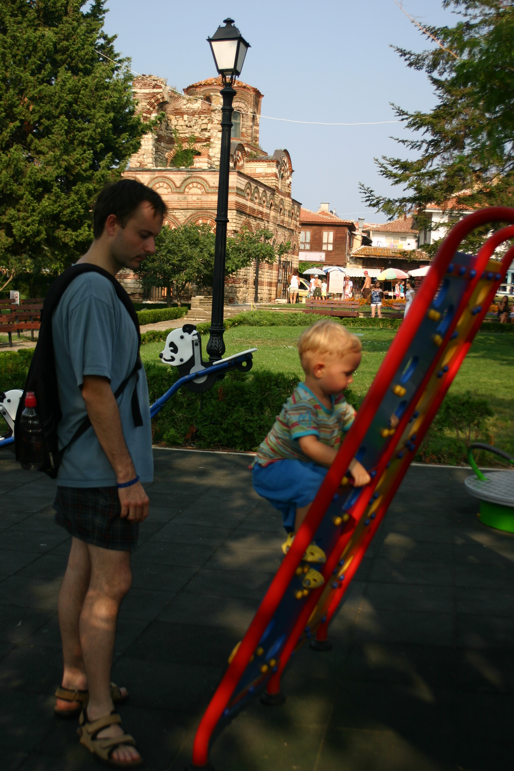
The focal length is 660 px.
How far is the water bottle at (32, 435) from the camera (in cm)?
230.9
